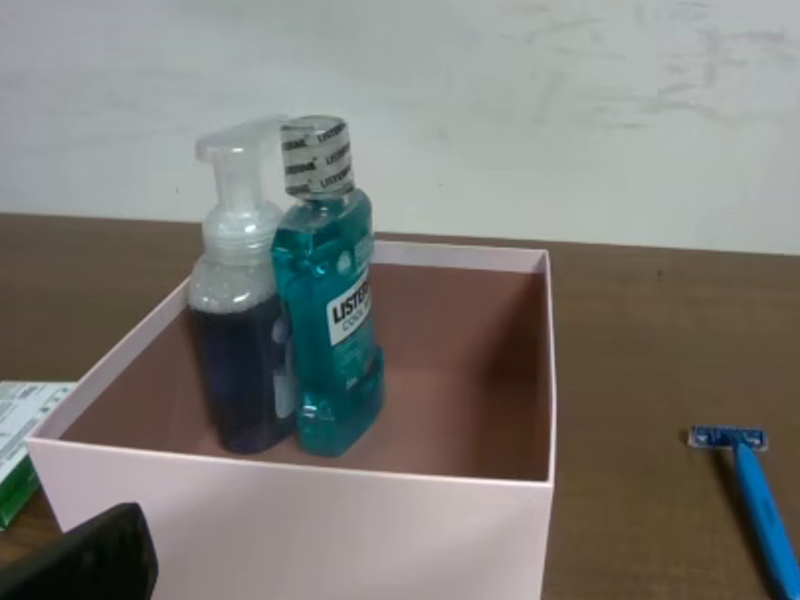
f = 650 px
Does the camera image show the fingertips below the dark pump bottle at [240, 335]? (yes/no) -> Yes
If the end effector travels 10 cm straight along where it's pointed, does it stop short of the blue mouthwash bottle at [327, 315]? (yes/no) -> Yes
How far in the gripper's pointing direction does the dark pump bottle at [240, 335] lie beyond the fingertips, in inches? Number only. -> 8.3
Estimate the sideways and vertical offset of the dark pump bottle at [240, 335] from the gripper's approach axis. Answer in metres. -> 0.111 to the left, 0.075 down
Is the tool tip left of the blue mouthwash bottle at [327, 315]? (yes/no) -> No
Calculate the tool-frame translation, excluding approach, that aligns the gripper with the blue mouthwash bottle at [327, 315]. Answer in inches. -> 2.6 to the left, 2.6 down
